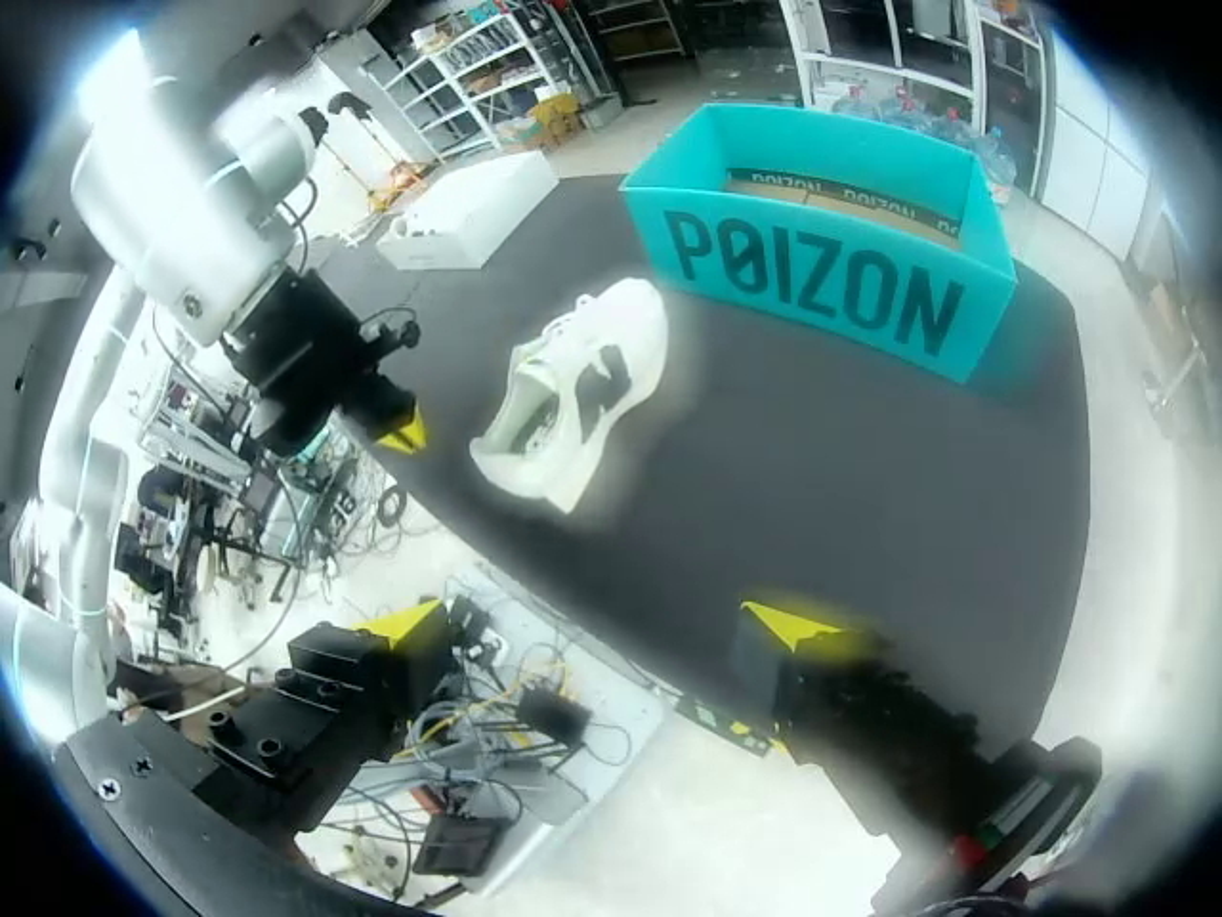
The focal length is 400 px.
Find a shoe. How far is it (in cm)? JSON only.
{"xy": [596, 362], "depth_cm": 37.6}
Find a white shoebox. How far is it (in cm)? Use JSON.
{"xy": [461, 220], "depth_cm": 62.6}
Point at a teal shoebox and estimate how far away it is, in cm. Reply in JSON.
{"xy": [850, 228], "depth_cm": 24.6}
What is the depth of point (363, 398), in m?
0.26
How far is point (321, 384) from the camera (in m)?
0.20
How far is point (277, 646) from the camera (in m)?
1.69
